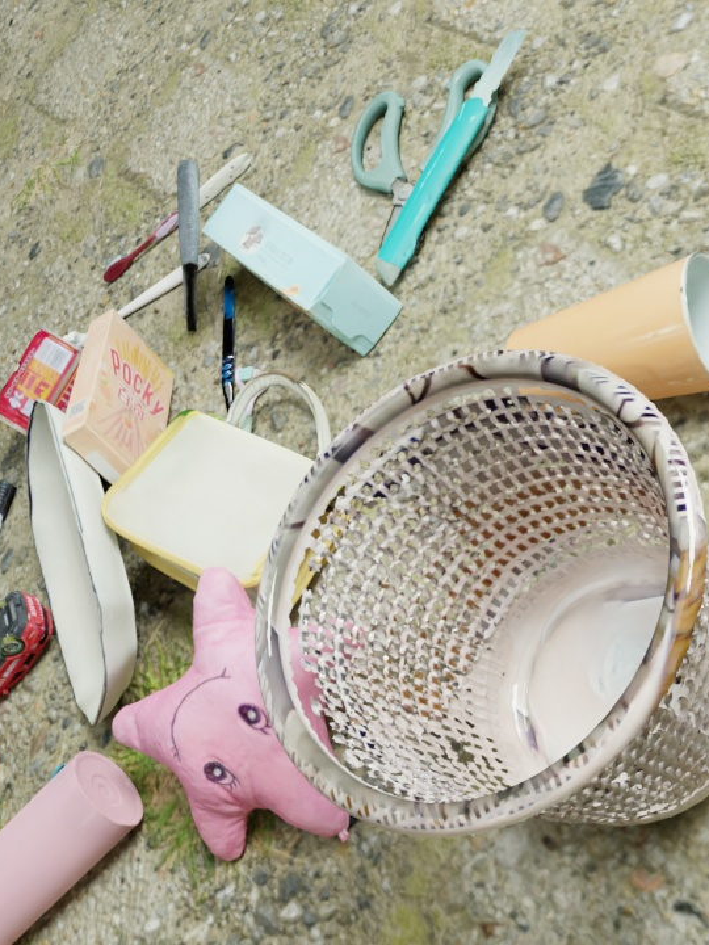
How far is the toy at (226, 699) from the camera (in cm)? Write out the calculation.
Opposite edges: (215, 567), (339, 840)
Real span across the view ≈ 19.1 cm
Span in pixels = √((339 − 215)² + (840 − 567)²) = 300 px
Focal length ≈ 1200 px
Depth = focal length × real span ÷ span in pixels = 1200 × 19.1 ÷ 300 = 76.4 cm
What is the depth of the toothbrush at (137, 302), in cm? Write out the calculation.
Opposite edges: (70, 343), (211, 258)
Real span across the view ≈ 15.1 cm
Span in pixels = √((211 − 70)² + (343 − 258)²) = 165 px
Depth = focal length × real span ÷ span in pixels = 1200 × 15.1 ÷ 165 = 109.8 cm
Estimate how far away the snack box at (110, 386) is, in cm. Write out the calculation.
Opposite edges: (153, 351), (66, 444)
Real span across the view ≈ 10.2 cm
Span in pixels = √((153 − 66)² + (444 − 351)²) = 127 px
Depth = focal length × real span ÷ span in pixels = 1200 × 10.2 ÷ 127 = 96.4 cm
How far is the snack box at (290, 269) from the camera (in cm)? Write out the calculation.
Opposite edges: (220, 202), (387, 330)
Real span across the view ≈ 16.2 cm
Span in pixels = √((387 − 220)² + (330 − 202)²) = 210 px
Depth = focal length × real span ÷ span in pixels = 1200 × 16.2 ÷ 210 = 92.6 cm
